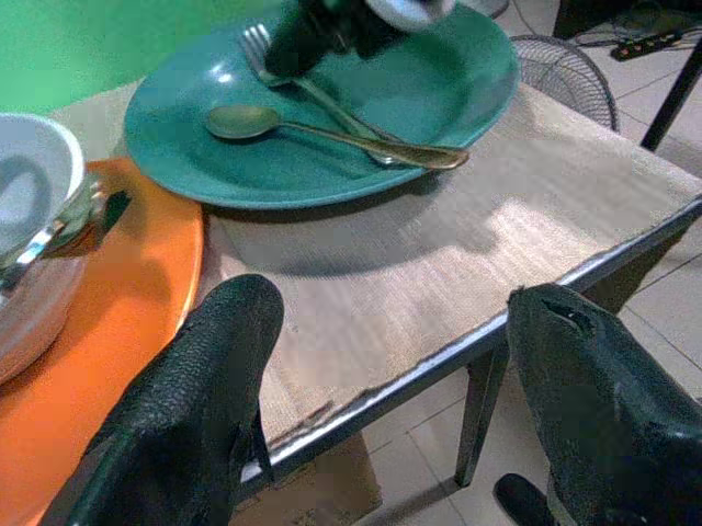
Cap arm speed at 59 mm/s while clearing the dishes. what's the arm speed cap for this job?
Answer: 59 mm/s
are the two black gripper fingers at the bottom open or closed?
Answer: open
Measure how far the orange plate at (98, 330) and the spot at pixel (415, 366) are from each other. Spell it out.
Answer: fourteen centimetres
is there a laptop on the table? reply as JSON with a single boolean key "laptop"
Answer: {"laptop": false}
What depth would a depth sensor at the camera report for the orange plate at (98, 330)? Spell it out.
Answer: nineteen centimetres
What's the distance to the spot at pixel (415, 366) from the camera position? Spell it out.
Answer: seventeen centimetres
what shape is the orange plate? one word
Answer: round
